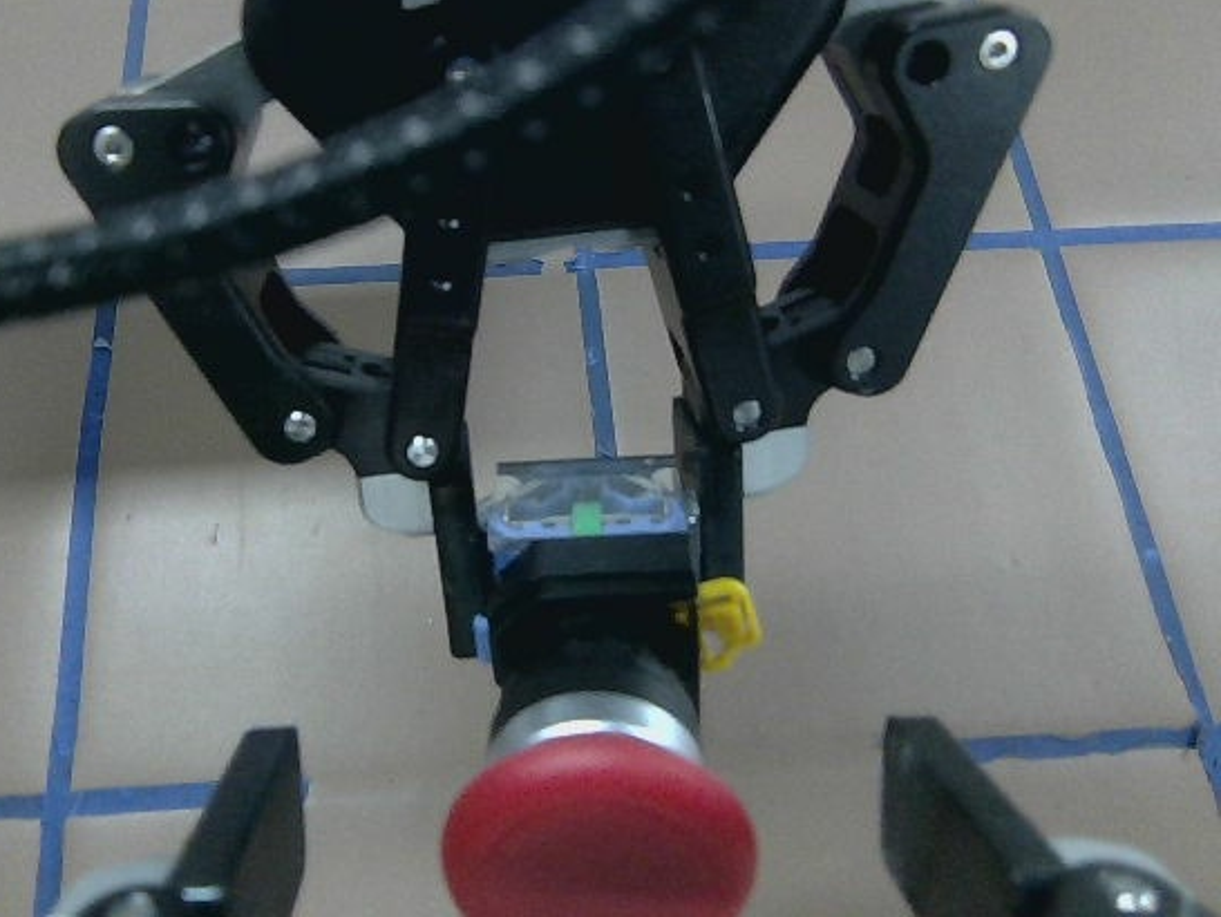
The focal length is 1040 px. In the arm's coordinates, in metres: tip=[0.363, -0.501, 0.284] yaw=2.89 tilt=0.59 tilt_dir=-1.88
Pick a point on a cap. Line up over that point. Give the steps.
Cap: pixel (600, 846)
Going straight down, the gripper lands at: (586, 754)
Error right in the picture: about -0.003 m
Error up in the picture: about -0.014 m
Picture right, in the arm's axes = (cos(yaw), sin(yaw)) = (cos(2.89), sin(2.89)) = (-0.969, 0.249)
Picture up, in the arm's axes = (-sin(yaw), cos(yaw)) = (-0.249, -0.969)
Move = error right * picture right + error up * picture up = -0.003 * (-0.969, 0.249) + (-0.014) * (-0.249, -0.969) = (0.006, 0.013) m
New position = tip + move = (0.363, -0.501) + (0.006, 0.013) = (0.369, -0.488) m
Distance to move = sqrt(0.006^2 + 0.013^2) = 0.014 m
Lined up before the move (within 0.02 m)? 0.014 < 0.02, so yes
